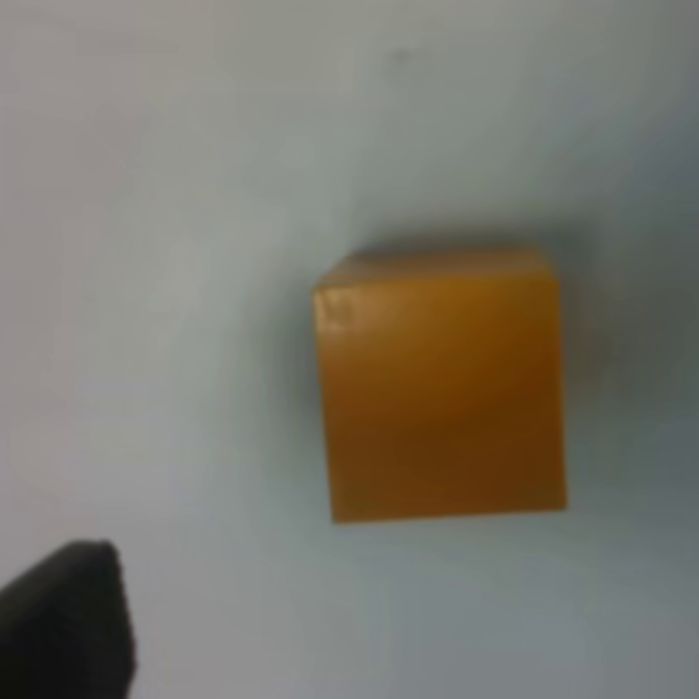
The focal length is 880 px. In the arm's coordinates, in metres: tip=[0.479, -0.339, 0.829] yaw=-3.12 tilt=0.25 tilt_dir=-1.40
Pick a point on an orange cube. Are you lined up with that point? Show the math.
Orange cube: pixel (441, 385)
Going straight down, the gripper lands at: (467, 510)
Gap right in the picture ≈ -0.005 m
Gap up in the picture ≈ 0.021 m
Picture right, in the arm's axes = (cos(yaw), sin(yaw)) = (cos(-3.12), sin(-3.12)) = (-1.000, -0.022)
Picture up, in the arm's axes = (-sin(yaw), cos(yaw)) = (0.022, -1.000)
Move = gap right × picture right + gap up × picture up = -0.005 × (-1.000, -0.022) + 0.021 × (0.022, -1.000) = (0.005, -0.021) m
Goal = tip + move = (0.479, -0.339) + (0.005, -0.021) = (0.484, -0.360) m
Length of the move = √(0.005² + (-0.021)²) = 0.022 m
Lined up (within 0.02 m)? 0.022 ≥ 0.02, so no
